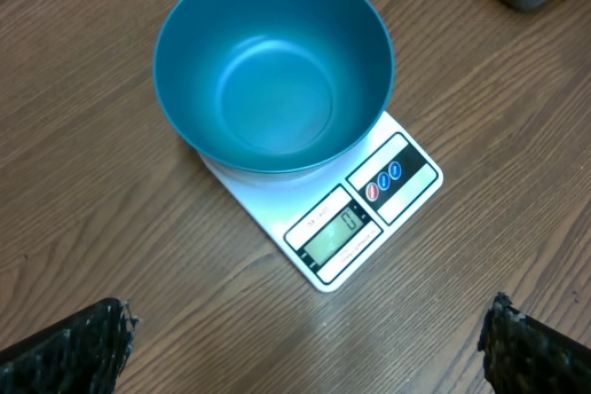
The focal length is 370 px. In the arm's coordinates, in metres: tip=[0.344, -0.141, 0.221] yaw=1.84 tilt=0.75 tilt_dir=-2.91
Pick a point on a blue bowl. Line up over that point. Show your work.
Blue bowl: pixel (274, 61)
Where the gripper would land: (299, 306)
Gap right in the image ≈ -0.026 m
Gap up in the image ≈ 0.204 m
Image right, in the arm's axes = (cos(yaw), sin(yaw)) = (cos(1.84), sin(1.84)) = (-0.266, 0.964)
Image up, in the arm's axes = (-sin(yaw), cos(yaw)) = (-0.964, -0.266)
Move = gap right × image right + gap up × image up = -0.026 × (-0.266, 0.964) + 0.204 × (-0.964, -0.266) = (-0.190, -0.079) m
Target = tip + move = (0.344, -0.141) + (-0.190, -0.079) = (0.154, -0.220) m
Distance to move = √((-0.190)² + (-0.079)²) = 0.206 m
Lined up before the move (within 0.02 m)? 0.206 ≥ 0.02, so no
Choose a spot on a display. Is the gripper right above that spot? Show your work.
Display: pixel (337, 233)
Where the gripper would land: (299, 306)
Gap right in the image ≈ 0.030 m
Gap up in the image ≈ 0.059 m
Image right, in the arm's axes = (cos(yaw), sin(yaw)) = (cos(1.84), sin(1.84)) = (-0.266, 0.964)
Image up, in the arm's axes = (-sin(yaw), cos(yaw)) = (-0.964, -0.266)
Move = gap right × image right + gap up × image up = 0.030 × (-0.266, 0.964) + 0.059 × (-0.964, -0.266) = (-0.065, 0.013) m
Target = tip + move = (0.344, -0.141) + (-0.065, 0.013) = (0.279, -0.128) m
Distance to move = √((-0.065)² + 0.013²) = 0.066 m
Lined up (within 0.02 m)? 0.066 ≥ 0.02, so no
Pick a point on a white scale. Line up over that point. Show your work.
White scale: pixel (329, 210)
Where the gripper would land: (299, 306)
Gap right in the image ≈ 0.024 m
Gap up in the image ≈ 0.079 m
Image right, in the arm's axes = (cos(yaw), sin(yaw)) = (cos(1.84), sin(1.84)) = (-0.266, 0.964)
Image up, in the arm's axes = (-sin(yaw), cos(yaw)) = (-0.964, -0.266)
Move = gap right × image right + gap up × image up = 0.024 × (-0.266, 0.964) + 0.079 × (-0.964, -0.266) = (-0.083, 0.002) m
Target = tip + move = (0.344, -0.141) + (-0.083, 0.002) = (0.261, -0.139) m
Distance to move = √((-0.083)² + 0.002²) = 0.083 m
Lined up before the move (within 0.02 m)? 0.083 ≥ 0.02, so no
